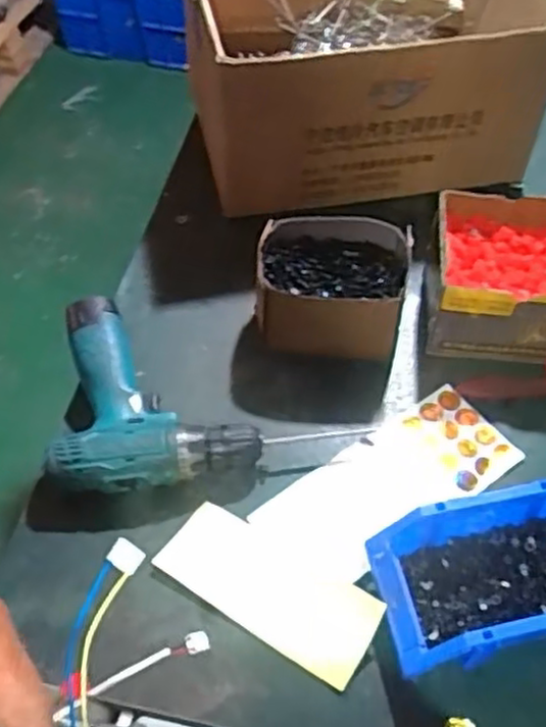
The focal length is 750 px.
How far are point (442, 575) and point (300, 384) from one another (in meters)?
0.23

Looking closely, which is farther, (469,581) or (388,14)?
(388,14)

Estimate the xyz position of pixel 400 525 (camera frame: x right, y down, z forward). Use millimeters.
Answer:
(101, 129, 587)

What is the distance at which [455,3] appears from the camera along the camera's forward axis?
0.98 metres

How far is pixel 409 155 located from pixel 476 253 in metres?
0.16

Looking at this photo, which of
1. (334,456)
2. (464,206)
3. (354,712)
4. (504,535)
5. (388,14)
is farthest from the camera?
(388,14)

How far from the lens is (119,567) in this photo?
16.29 inches

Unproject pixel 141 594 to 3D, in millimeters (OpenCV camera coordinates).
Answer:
(-108, 190, 611)

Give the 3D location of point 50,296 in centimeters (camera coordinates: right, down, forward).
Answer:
(-51.4, -15.4, 177.8)

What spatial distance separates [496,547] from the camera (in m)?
0.61

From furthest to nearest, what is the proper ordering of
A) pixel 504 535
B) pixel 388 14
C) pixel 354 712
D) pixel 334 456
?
pixel 388 14
pixel 334 456
pixel 504 535
pixel 354 712

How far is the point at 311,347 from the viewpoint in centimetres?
73.7

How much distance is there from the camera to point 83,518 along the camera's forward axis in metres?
0.65

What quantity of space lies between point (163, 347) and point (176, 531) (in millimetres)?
211

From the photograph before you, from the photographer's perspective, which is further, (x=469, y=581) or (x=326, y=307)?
(x=326, y=307)

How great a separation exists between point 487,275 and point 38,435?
3.555 ft

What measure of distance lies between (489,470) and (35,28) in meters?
2.15

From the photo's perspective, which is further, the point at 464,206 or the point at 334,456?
the point at 464,206

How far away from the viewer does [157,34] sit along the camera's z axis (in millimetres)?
2190

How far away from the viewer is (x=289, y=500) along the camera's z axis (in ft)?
2.19

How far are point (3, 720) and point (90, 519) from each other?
1.175 feet

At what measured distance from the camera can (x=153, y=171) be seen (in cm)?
194.9

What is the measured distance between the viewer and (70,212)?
6.199 feet
